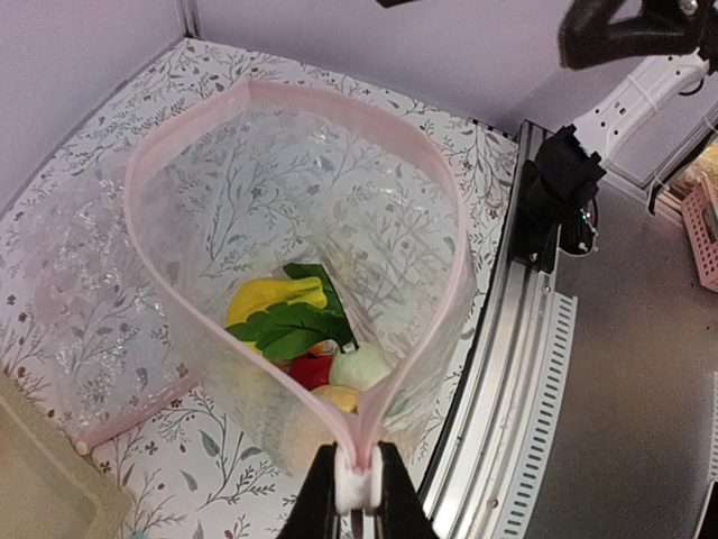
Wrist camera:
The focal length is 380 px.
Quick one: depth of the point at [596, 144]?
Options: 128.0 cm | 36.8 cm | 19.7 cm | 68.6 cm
36.8 cm
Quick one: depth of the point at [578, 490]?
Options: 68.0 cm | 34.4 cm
34.4 cm
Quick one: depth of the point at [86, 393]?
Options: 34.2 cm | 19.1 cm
34.2 cm
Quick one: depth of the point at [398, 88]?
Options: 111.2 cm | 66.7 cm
66.7 cm
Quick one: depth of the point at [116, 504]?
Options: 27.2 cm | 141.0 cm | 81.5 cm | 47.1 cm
27.2 cm
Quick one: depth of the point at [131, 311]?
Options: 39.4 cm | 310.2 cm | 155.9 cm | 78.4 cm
39.4 cm
